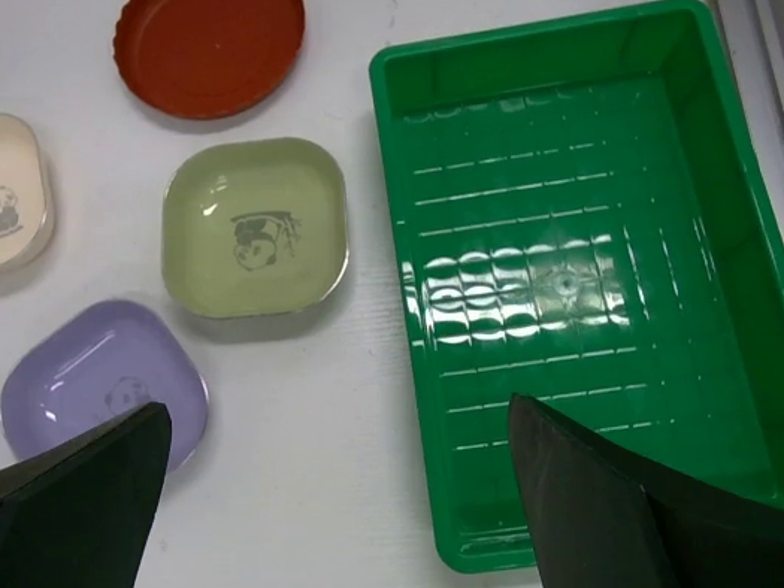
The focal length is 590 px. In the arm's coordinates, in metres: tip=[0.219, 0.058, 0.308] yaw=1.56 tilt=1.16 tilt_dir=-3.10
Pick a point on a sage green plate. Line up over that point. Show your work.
Sage green plate: pixel (254, 211)
Where the gripper would land: (399, 473)
Gap right in the image ≈ -0.111 m
Gap up in the image ≈ 0.210 m
Image right, in the arm's axes = (cos(yaw), sin(yaw)) = (cos(1.56), sin(1.56)) = (0.011, 1.000)
Image up, in the arm's axes = (-sin(yaw), cos(yaw)) = (-1.000, 0.011)
Move = gap right * image right + gap up * image up = -0.111 * (0.011, 1.000) + 0.210 * (-1.000, 0.011) = (-0.211, -0.109) m
Goal = tip + move = (0.219, 0.058) + (-0.211, -0.109) = (0.008, -0.051) m
Distance to move = sqrt((-0.211)^2 + (-0.109)^2) = 0.237 m
Lined up before moving (within 0.02 m)? 0.237 >= 0.02, so no
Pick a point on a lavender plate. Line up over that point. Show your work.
Lavender plate: pixel (114, 360)
Where the gripper would land: (399, 473)
Gap right in the image ≈ -0.221 m
Gap up in the image ≈ 0.090 m
Image right, in the arm's axes = (cos(yaw), sin(yaw)) = (cos(1.56), sin(1.56)) = (0.011, 1.000)
Image up, in the arm's axes = (-sin(yaw), cos(yaw)) = (-1.000, 0.011)
Move = gap right * image right + gap up * image up = -0.221 * (0.011, 1.000) + 0.090 * (-1.000, 0.011) = (-0.092, -0.220) m
Goal = tip + move = (0.219, 0.058) + (-0.092, -0.220) = (0.127, -0.162) m
Distance to move = sqrt((-0.092)^2 + (-0.220)^2) = 0.238 m
Lined up before moving (within 0.02 m)? 0.238 >= 0.02, so no
